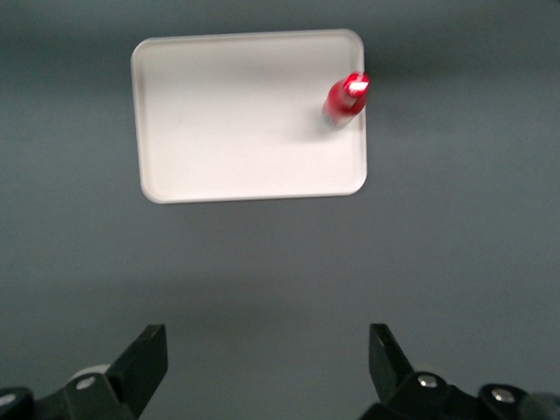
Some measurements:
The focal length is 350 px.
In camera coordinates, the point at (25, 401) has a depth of 0.10 meters.
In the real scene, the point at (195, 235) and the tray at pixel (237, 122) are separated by 0.20 meters, point to point.
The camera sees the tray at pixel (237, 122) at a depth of 0.58 meters.
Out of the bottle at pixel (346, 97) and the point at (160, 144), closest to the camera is the bottle at pixel (346, 97).
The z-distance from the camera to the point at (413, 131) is 0.57 meters.
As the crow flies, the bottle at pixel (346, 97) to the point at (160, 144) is 0.32 meters.
